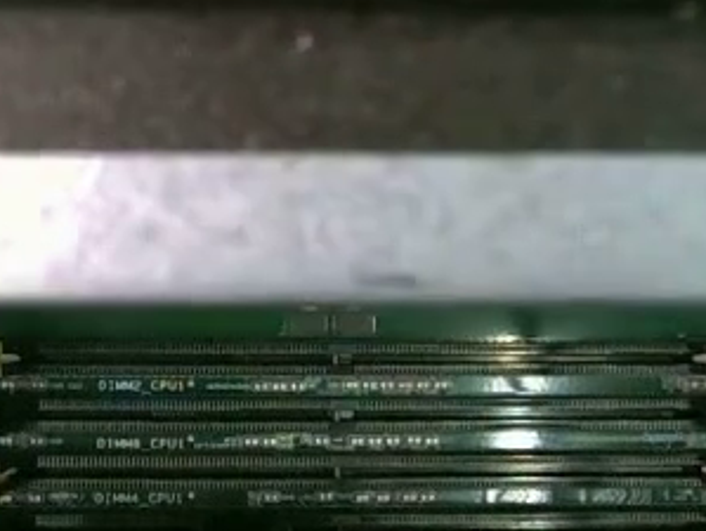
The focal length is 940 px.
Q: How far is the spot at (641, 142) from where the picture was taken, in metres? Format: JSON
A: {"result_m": 0.033}
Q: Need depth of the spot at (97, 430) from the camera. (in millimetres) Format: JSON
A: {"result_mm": 170}
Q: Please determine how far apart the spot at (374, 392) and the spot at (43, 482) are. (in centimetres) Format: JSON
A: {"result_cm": 6.3}
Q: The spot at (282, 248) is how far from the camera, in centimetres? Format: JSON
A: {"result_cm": 3.1}
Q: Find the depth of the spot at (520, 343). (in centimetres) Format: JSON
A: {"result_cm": 18.7}
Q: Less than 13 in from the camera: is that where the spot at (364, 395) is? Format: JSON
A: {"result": true}
